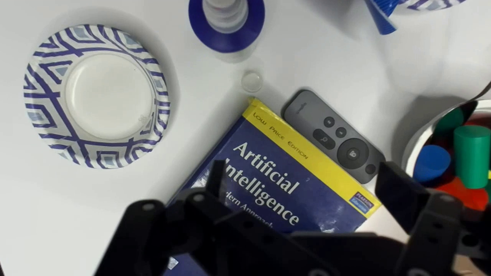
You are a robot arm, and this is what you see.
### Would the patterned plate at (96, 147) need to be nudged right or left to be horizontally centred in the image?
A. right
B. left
A

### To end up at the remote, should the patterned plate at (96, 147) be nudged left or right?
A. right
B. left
A

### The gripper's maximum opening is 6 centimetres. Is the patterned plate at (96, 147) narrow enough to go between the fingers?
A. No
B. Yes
A

